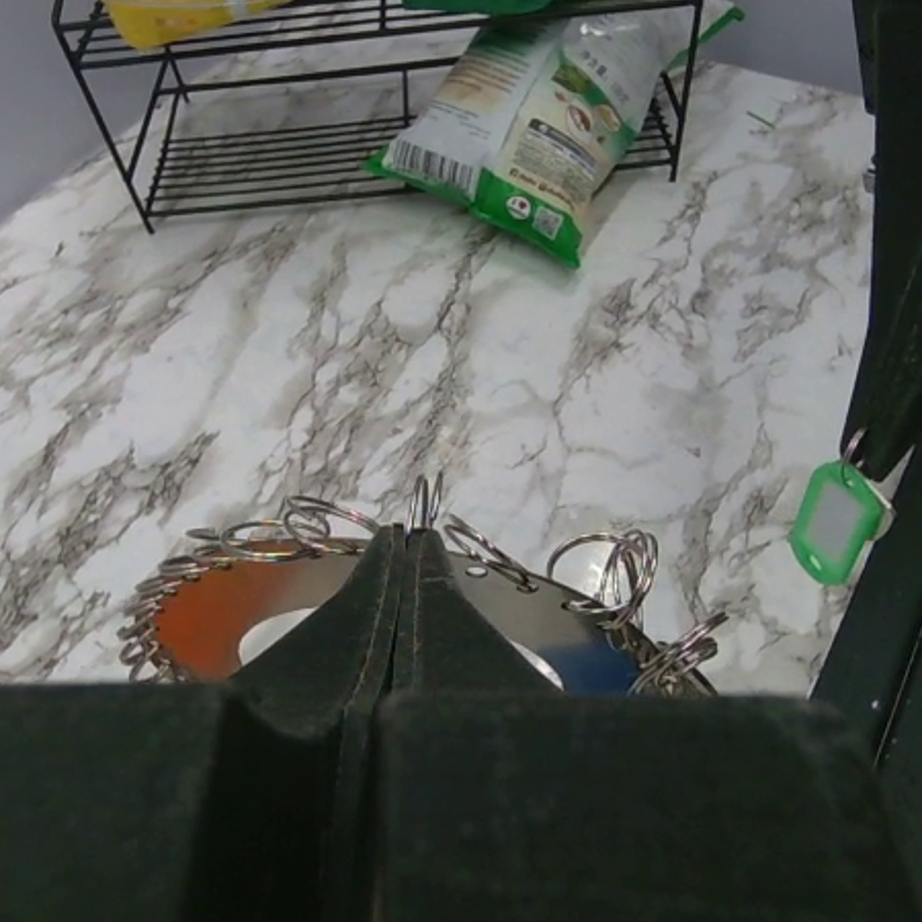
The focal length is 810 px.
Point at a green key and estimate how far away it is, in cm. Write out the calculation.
Position in the image: (845, 513)
Opposite edges: (804, 500), (865, 545)
Apparent span = √((865 - 804)² + (545 - 500)²) = 76 px
True span ≈ 2.2 cm
Distance = focal length · true span / apparent span = 810 · 2.2 / 76 = 23.4 cm
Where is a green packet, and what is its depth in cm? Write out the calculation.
Position in the image: (531, 119)
Opposite edges: (462, 57), (632, 142)
Apparent span = √((632 - 462)² + (142 - 57)²) = 190 px
True span ≈ 13.9 cm
Distance = focal length · true span / apparent span = 810 · 13.9 / 190 = 59.3 cm
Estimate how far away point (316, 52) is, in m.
0.800
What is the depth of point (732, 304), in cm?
55.1
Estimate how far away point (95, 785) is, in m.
0.031
